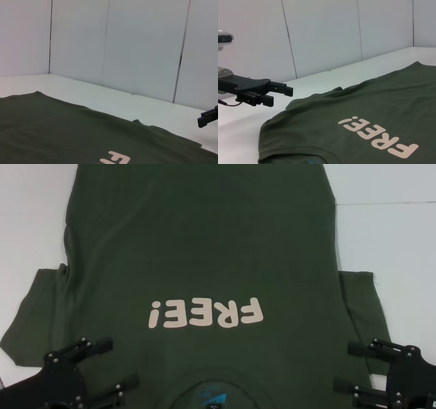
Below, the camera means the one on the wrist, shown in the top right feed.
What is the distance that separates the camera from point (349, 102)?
0.56 meters

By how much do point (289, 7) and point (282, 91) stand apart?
52.2cm

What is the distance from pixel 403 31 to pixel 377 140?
100.6cm

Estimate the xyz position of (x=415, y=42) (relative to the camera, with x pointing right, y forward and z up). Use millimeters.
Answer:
(522, 1260, 243)

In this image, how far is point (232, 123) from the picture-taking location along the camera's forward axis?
570 millimetres

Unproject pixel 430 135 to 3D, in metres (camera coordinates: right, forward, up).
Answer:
(0.181, 0.372, -0.094)

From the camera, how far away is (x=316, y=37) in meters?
0.97

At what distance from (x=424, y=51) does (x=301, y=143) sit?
930mm

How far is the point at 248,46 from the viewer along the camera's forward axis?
83.7 centimetres

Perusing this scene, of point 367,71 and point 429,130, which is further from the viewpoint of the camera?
point 367,71

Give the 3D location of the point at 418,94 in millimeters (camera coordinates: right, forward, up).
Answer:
(238, 551, -33)

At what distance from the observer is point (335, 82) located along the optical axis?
791mm

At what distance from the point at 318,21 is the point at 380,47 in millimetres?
409

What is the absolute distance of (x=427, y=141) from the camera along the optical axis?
1.163ft

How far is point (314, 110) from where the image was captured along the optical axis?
1.778ft

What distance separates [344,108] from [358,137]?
143 millimetres

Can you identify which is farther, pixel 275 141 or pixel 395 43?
pixel 395 43

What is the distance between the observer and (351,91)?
2.099 ft

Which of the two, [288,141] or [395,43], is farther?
[395,43]

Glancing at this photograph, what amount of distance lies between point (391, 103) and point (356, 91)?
0.478 ft

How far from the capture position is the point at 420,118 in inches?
16.97

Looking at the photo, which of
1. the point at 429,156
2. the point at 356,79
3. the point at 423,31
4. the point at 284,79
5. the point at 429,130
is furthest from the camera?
the point at 423,31

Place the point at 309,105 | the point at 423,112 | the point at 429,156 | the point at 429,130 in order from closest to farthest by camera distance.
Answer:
the point at 429,156, the point at 429,130, the point at 423,112, the point at 309,105
